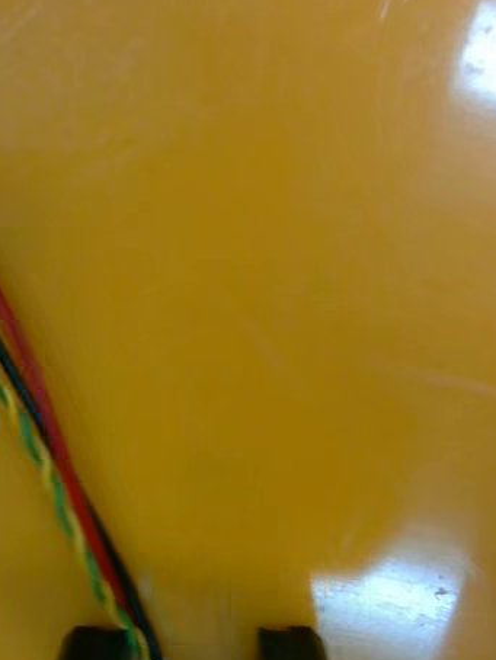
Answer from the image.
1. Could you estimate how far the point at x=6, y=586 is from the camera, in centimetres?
9.2 cm.
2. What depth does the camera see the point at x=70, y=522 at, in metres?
0.086 m.
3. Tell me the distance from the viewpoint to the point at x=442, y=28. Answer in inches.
2.9 in.
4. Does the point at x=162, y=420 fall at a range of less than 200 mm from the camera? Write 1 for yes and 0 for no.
1
